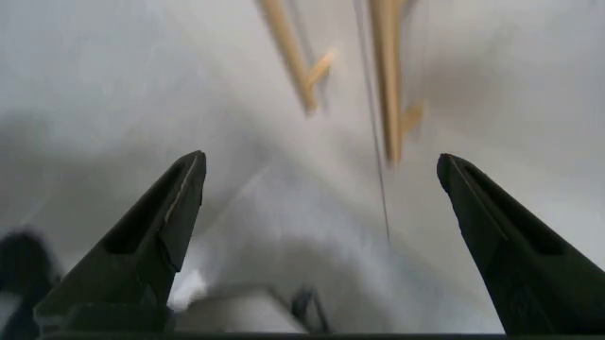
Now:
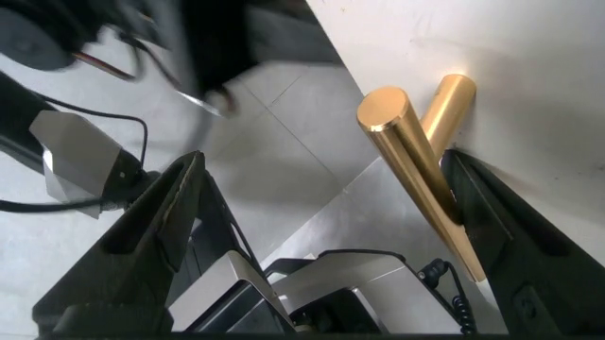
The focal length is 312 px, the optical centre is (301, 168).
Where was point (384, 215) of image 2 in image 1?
[256, 241]
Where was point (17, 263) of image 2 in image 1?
out of view
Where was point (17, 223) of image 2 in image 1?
out of view
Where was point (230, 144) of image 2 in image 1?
[65, 193]
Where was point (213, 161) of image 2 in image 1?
[42, 215]
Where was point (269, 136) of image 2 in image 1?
[118, 179]
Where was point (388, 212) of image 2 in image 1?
[260, 237]
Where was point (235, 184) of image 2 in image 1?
[80, 236]
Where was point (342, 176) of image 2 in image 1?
[211, 207]
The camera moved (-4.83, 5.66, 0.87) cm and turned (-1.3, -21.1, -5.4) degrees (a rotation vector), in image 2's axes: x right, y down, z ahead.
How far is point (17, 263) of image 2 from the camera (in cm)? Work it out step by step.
In image 1: out of view, so can't triangulate
Estimated depth ≈ 69.7 cm
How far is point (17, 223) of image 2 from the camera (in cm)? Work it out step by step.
In image 1: out of view, so can't triangulate
Estimated depth ≈ 64.0 cm
